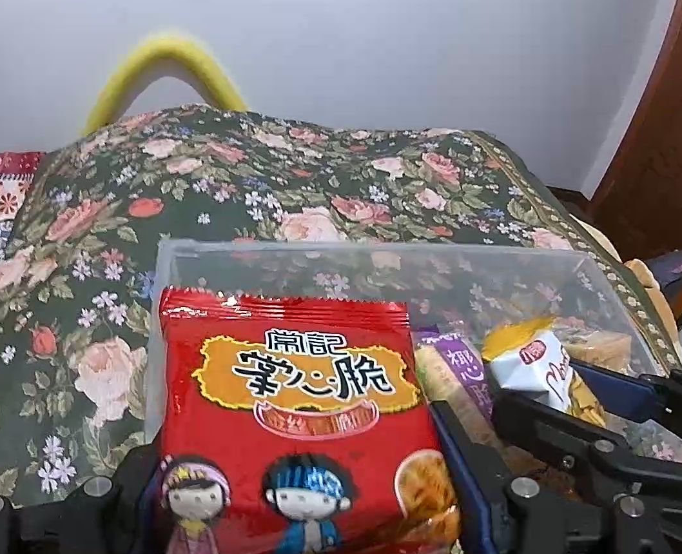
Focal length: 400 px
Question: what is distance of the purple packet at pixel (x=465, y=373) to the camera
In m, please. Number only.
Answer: 0.189

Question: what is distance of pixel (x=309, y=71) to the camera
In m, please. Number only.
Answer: 1.180

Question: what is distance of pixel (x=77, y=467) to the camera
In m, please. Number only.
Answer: 0.144

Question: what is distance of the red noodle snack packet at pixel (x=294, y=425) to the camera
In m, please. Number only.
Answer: 0.090

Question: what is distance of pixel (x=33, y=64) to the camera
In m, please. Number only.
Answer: 0.808

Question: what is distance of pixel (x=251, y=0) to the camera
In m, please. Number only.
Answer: 0.952

